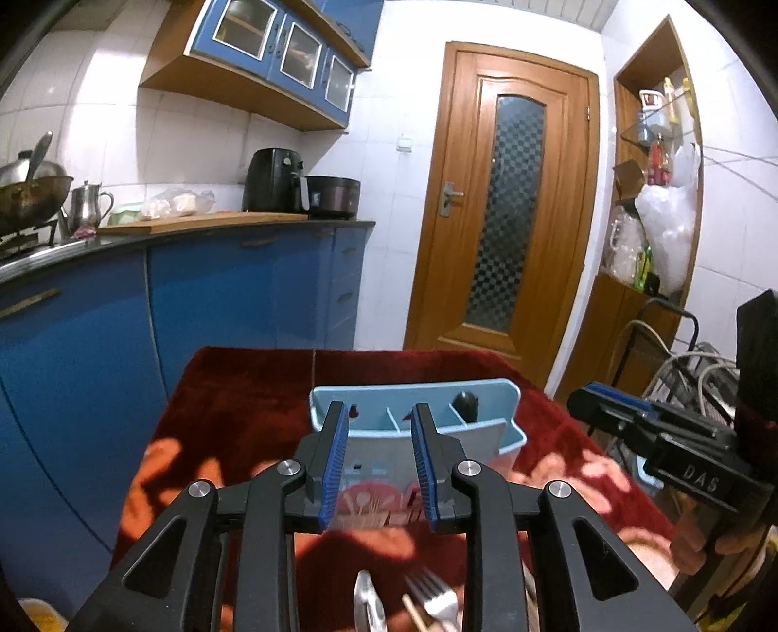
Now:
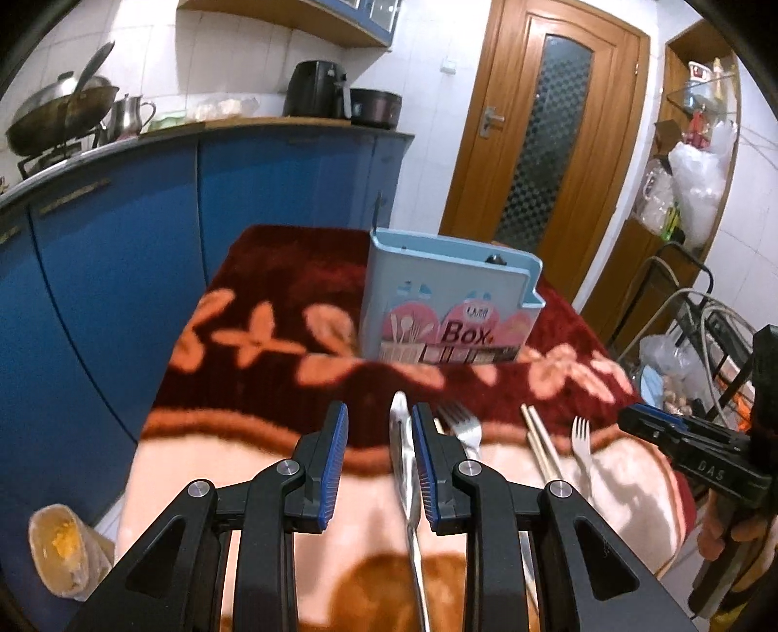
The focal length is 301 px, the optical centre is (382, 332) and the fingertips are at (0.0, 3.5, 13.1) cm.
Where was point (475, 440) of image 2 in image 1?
[451, 610]
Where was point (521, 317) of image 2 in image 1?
[500, 462]
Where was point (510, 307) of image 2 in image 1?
[486, 455]
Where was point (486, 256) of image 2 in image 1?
[454, 396]
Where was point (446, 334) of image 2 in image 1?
[411, 500]
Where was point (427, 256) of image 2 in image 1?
[377, 435]
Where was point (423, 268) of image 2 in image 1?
[374, 447]
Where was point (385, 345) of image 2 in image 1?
[343, 518]
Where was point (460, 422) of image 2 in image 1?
[433, 598]
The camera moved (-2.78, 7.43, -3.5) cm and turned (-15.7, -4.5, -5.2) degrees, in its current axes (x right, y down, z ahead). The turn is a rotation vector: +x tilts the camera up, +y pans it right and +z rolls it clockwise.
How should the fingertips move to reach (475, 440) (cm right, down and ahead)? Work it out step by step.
Same point in image 1: (451, 610)
Lens distortion: too large to triangulate
Estimated depth: about 21.9 cm
Right of the camera: about 7.3 cm
Down from the camera: about 8.5 cm
Offset = (right, down, depth) - fingertips = (7.3, 8.5, 21.9) - (0.0, 3.5, 13.1) = (7.3, 5.0, 8.8) cm
Would the fingertips close on that exact spot? no
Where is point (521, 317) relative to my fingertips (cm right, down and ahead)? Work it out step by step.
Same point in image 1: (500, 462)
Lens distortion: too large to triangulate
Estimated depth: about 28.7 cm
Right of the camera: about 14.4 cm
Down from the camera: about -1.5 cm
Offset = (right, down, depth) - fingertips = (14.4, -1.5, 28.7) - (0.0, 3.5, 13.1) = (14.4, -5.0, 15.6) cm
Would the fingertips close on that exact spot? no
